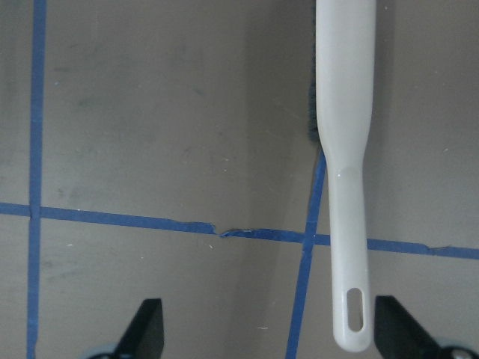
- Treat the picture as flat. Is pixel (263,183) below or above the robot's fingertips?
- Above
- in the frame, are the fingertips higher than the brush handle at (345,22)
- No
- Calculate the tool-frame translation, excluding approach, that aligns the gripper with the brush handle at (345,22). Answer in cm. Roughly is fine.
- Right 6 cm, then up 16 cm
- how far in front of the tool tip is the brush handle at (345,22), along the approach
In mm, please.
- 81 mm
